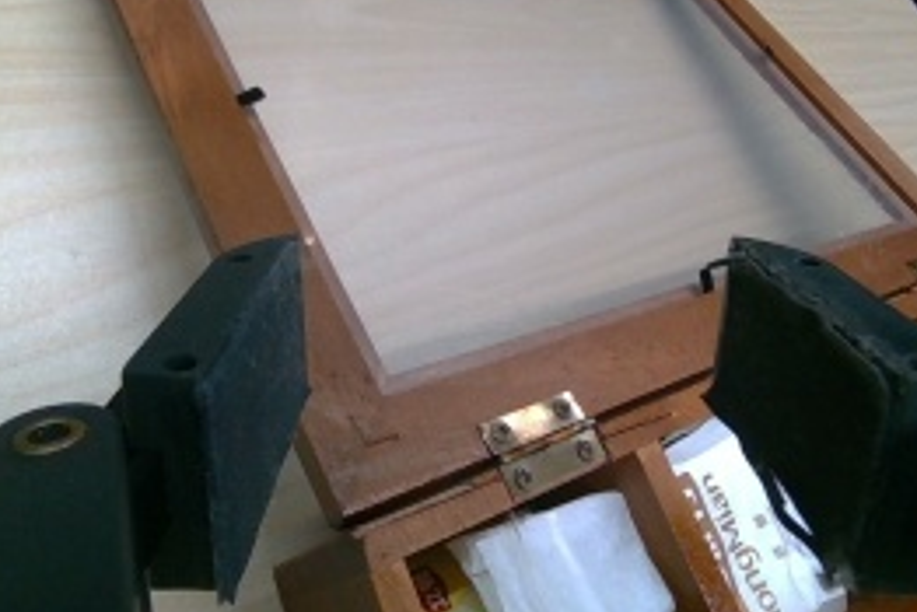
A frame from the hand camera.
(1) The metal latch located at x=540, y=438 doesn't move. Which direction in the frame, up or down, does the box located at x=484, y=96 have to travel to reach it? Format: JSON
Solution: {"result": "down"}
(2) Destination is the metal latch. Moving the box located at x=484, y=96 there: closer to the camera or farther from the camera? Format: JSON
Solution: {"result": "closer"}
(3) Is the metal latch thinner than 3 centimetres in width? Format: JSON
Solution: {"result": true}
